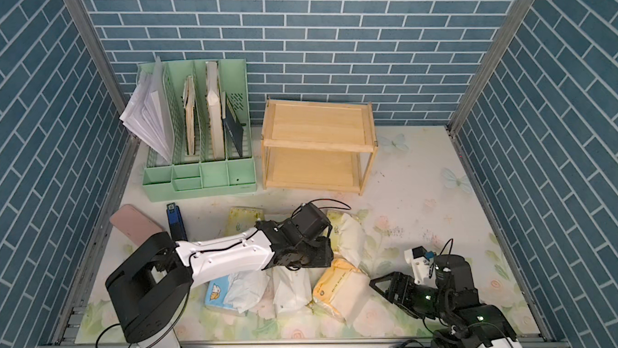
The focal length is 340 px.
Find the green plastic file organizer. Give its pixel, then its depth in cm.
(213, 144), 106.0 cm
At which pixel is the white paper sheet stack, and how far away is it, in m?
(149, 112), 0.903 m
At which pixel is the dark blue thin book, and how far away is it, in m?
(234, 130), 1.044 m
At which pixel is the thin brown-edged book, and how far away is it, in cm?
(190, 90), 103.1 cm
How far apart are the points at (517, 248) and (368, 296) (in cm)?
46.7
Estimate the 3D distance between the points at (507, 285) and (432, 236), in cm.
20.9
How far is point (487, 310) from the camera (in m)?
0.598
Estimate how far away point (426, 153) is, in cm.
117.3
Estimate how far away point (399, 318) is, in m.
0.827
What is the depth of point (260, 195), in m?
1.054
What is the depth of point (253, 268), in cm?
58.8
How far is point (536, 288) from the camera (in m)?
0.889
